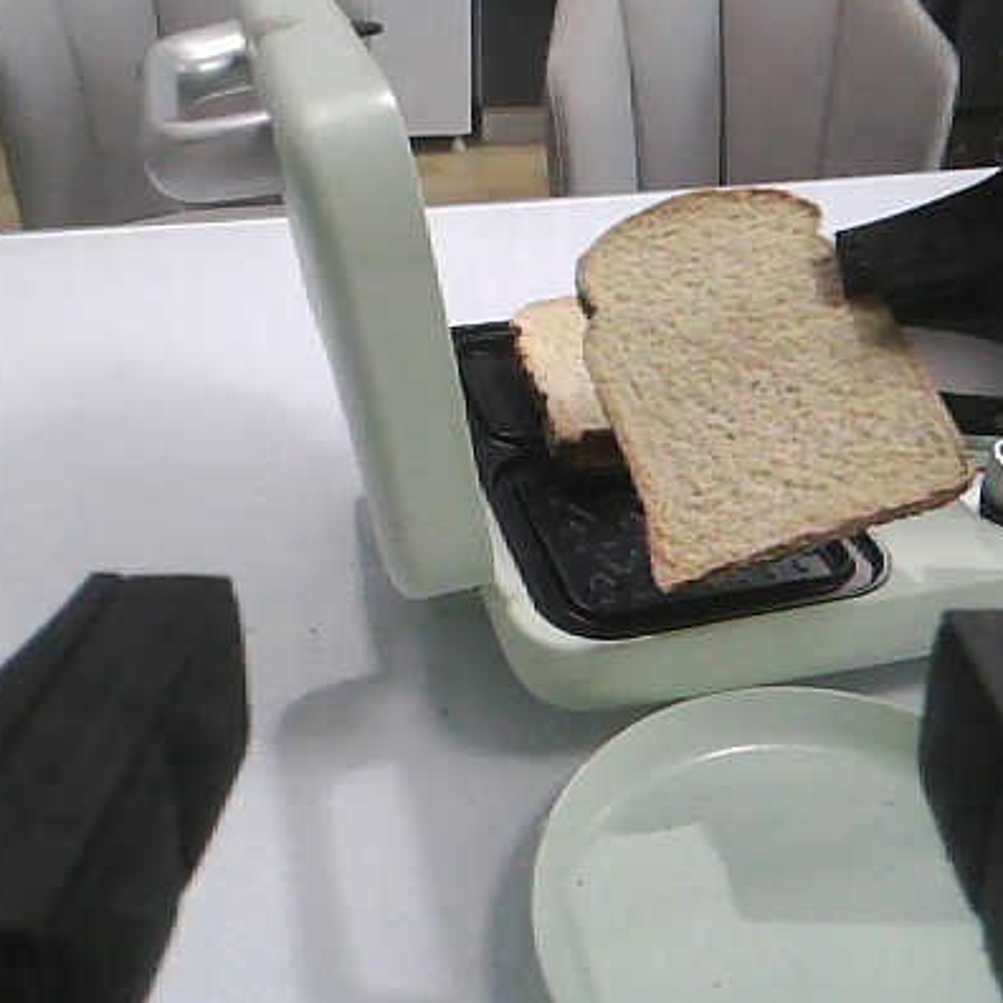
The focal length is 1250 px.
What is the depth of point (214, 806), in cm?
10.0
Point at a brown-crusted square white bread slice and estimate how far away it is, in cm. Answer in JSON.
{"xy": [778, 416], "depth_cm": 39.0}
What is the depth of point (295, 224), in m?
0.355
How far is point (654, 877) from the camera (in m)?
0.400
